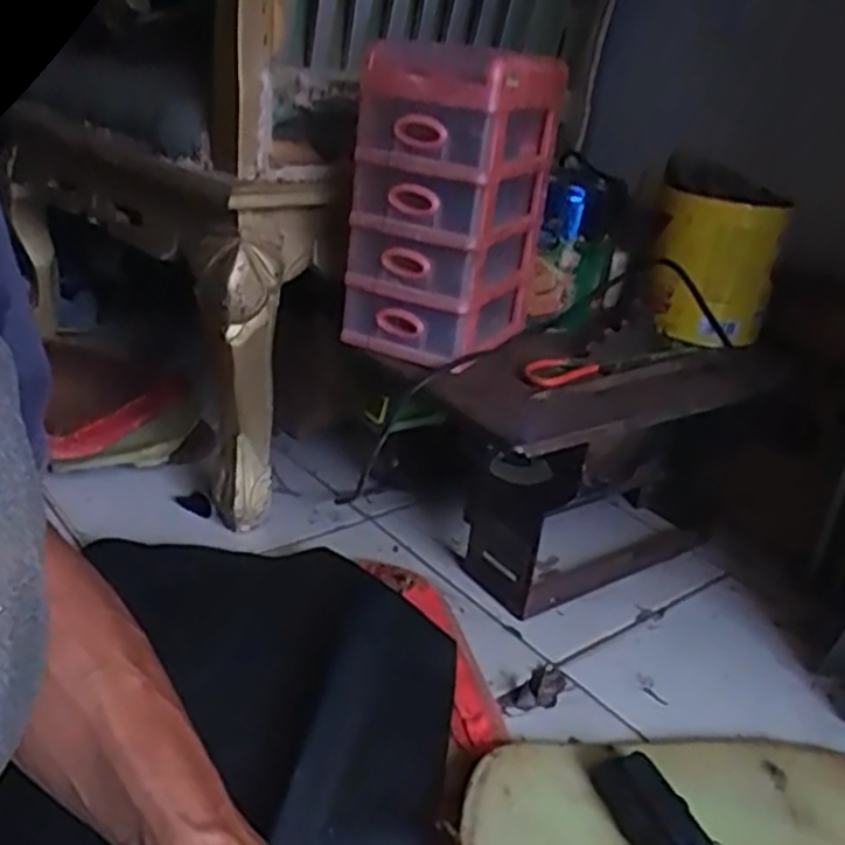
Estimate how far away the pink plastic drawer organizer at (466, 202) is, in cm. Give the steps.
Edges: (467, 46), (436, 366)
Real size: about 29.8 cm
Size in the image = sqrt((467 - 436)^2 + (366 - 46)^2) = 321 px
Focal length: about 840 px
Depth = focal length * real size / size in the image = 840 * 29.8 / 321 = 78.0 cm
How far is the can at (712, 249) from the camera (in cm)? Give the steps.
Edges: (732, 169), (687, 343)
Real size: about 19.0 cm
Size in the image = sqrt((732 - 687)^2 + (343 - 169)^2) = 180 px
Depth = focal length * real size / size in the image = 840 * 19.0 / 180 = 88.7 cm
